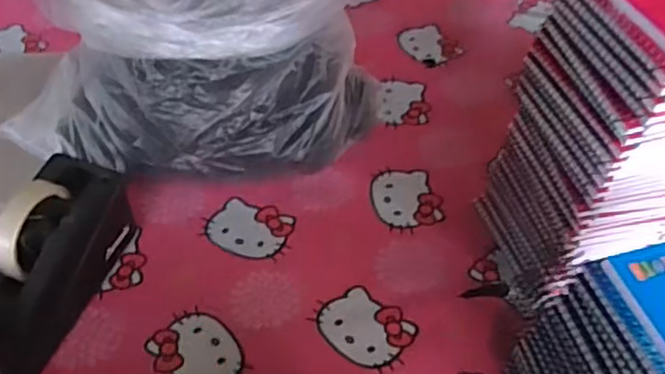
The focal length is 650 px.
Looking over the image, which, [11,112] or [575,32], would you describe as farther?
[11,112]

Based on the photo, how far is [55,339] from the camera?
560 millimetres

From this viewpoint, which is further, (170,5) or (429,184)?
(429,184)

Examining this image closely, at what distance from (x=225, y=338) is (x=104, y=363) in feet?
0.366

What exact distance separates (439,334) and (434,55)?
1.374ft

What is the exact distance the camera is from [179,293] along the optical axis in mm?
621

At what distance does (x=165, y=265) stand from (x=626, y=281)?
1.356 ft

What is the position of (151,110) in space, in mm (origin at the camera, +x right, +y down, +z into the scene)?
(-176, -74, 614)

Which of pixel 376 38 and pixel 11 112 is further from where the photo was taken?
pixel 376 38

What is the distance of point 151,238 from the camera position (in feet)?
2.165

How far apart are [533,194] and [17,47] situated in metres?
0.696

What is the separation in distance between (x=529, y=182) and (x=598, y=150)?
113mm

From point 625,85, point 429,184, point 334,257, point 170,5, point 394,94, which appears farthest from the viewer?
point 394,94

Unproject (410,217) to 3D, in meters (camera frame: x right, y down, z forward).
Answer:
(0.081, 0.034, 0.707)

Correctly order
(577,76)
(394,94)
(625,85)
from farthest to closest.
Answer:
(394,94) > (577,76) > (625,85)

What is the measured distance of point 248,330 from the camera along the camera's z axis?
60.0 centimetres

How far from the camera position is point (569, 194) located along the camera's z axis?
55.9cm

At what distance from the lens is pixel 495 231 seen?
2.275 ft

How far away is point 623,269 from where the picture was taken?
43.8cm

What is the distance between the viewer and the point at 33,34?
2.859ft

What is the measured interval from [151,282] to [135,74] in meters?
0.204

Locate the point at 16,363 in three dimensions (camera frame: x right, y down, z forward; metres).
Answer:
(-0.265, 0.147, 0.511)

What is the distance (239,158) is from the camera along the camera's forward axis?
2.115ft
